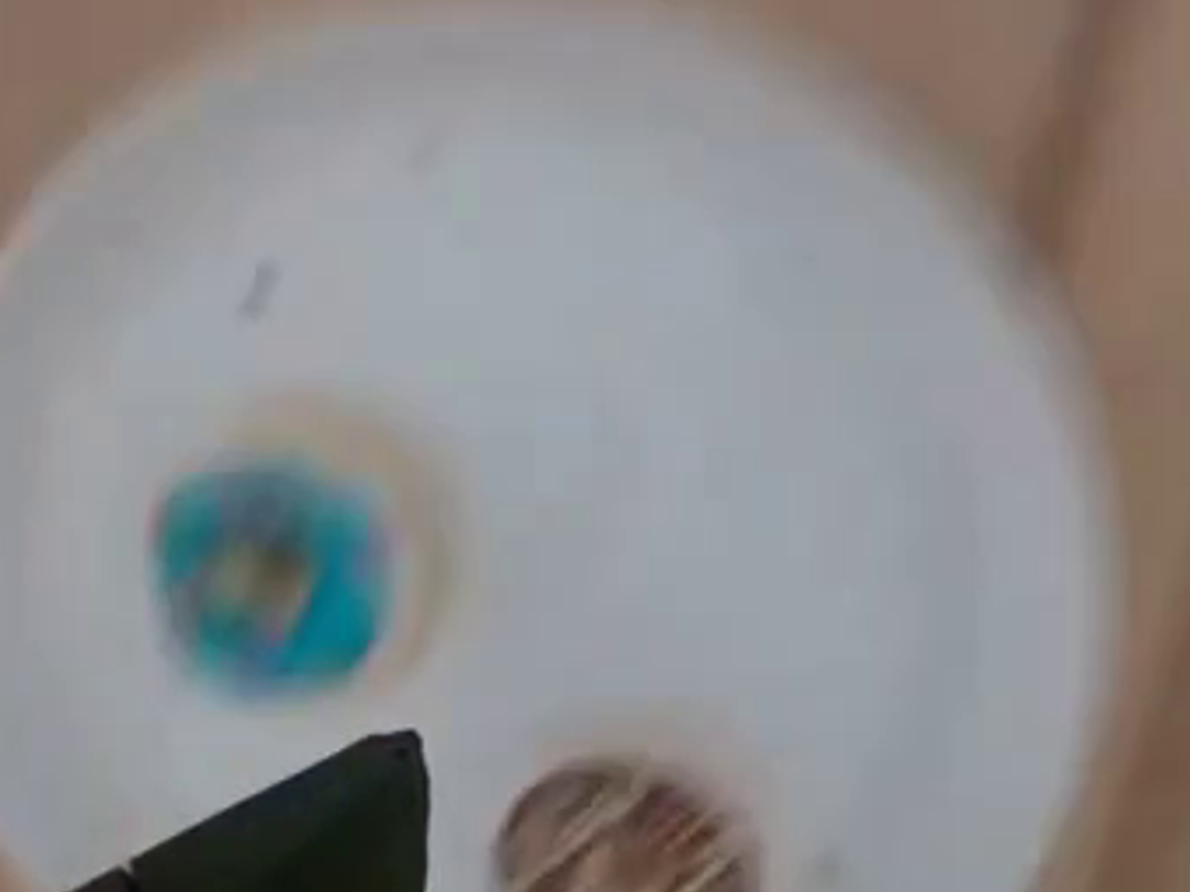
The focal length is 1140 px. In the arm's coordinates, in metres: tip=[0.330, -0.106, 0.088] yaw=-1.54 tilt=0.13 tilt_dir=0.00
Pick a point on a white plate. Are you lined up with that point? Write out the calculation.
White plate: at (880, 439)
Going straight down, the gripper lands at: (771, 547)
Gap right in the picture ~ 0.019 m
Gap up in the picture ~ 0.019 m
Picture right, in the arm's axes = (cos(yaw), sin(yaw)) = (cos(-1.54), sin(-1.54)) = (0.031, -1.000)
Picture up, in the arm's axes = (-sin(yaw), cos(yaw)) = (1.000, 0.031)
Move = gap right * picture right + gap up * picture up = 0.019 * (0.031, -1.000) + 0.019 * (1.000, 0.031) = (0.020, -0.018) m
Target = tip + move = (0.330, -0.106) + (0.020, -0.018) = (0.350, -0.124) m
Length of the move = sqrt(0.020**2 + (-0.018)**2) = 0.027 m
Lined up (within 0.02 m)? 0.027 >= 0.02, so no
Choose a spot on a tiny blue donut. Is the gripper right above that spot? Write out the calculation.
Tiny blue donut: at (267, 571)
Going straight down, the gripper lands at: (771, 547)
Gap right in the picture ~ -0.089 m
Gap up in the picture ~ -0.003 m
Picture right, in the arm's axes = (cos(yaw), sin(yaw)) = (cos(-1.54), sin(-1.54)) = (0.031, -1.000)
Picture up, in the arm's axes = (-sin(yaw), cos(yaw)) = (1.000, 0.031)
Move = gap right * picture right + gap up * picture up = -0.089 * (0.031, -1.000) + (-0.003) * (1.000, 0.031) = (-0.006, 0.089) m
Target = tip + move = (0.330, -0.106) + (-0.006, 0.089) = (0.324, -0.017) m
Length of the move = sqrt((-0.006)**2 + 0.089**2) = 0.089 m
Lined up (within 0.02 m)? 0.089 >= 0.02, so no
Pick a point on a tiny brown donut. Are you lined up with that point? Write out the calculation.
Tiny brown donut: at (624, 876)
Going straight down, the gripper lands at: (771, 547)
Gap right in the picture ~ -0.027 m
Gap up in the picture ~ -0.060 m
Picture right, in the arm's axes = (cos(yaw), sin(yaw)) = (cos(-1.54), sin(-1.54)) = (0.031, -1.000)
Picture up, in the arm's axes = (-sin(yaw), cos(yaw)) = (1.000, 0.031)
Move = gap right * picture right + gap up * picture up = -0.027 * (0.031, -1.000) + (-0.060) * (1.000, 0.031) = (-0.061, 0.025) m
Target = tip + move = (0.330, -0.106) + (-0.061, 0.025) = (0.269, -0.081) m
Length of the move = sqrt((-0.061)**2 + 0.025**2) = 0.066 m
Lined up (within 0.02 m)? 0.066 >= 0.02, so no
